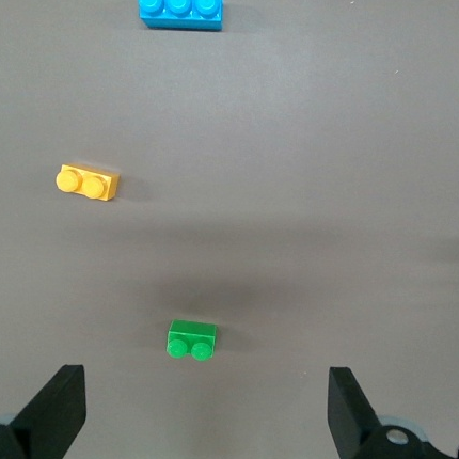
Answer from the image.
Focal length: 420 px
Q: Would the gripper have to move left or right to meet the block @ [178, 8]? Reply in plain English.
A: In the photo, the block @ [178, 8] is found to the left of the gripper.
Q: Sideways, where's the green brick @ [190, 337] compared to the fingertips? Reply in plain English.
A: Taken left-right from the claw, the green brick @ [190, 337] is located 5.0 centimetres to the left.
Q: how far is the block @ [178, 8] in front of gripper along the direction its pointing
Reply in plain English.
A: The along-axis distance from the fingertips to the block @ [178, 8] works out to 32.2 centimetres.
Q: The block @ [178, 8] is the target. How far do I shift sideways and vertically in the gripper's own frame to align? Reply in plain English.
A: The alignment correction needed for the block @ [178, 8] in the gripper frame is 5.3 centimetres to the left and 27.3 centimetres up.
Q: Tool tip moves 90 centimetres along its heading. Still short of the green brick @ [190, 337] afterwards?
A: Nope
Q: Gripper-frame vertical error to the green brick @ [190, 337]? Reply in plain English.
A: For the arm to point straight at the green brick @ [190, 337], its up/down shift in the tool frame is 12.8 centimetres down.
